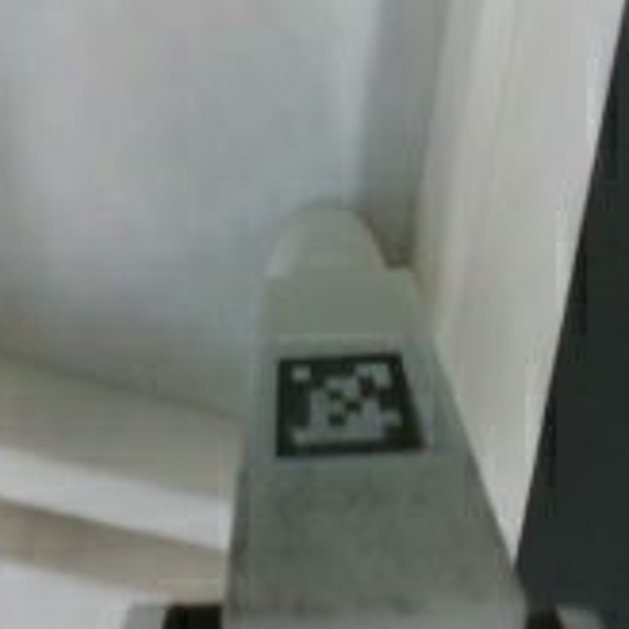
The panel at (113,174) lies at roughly 139 mm from the camera.
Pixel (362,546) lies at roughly 65 mm from the camera.
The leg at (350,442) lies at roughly 77 mm from the camera.
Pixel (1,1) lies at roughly 132 mm from the camera.
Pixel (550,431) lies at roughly 163 mm from the camera.
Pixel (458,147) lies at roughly 118 mm from the camera.
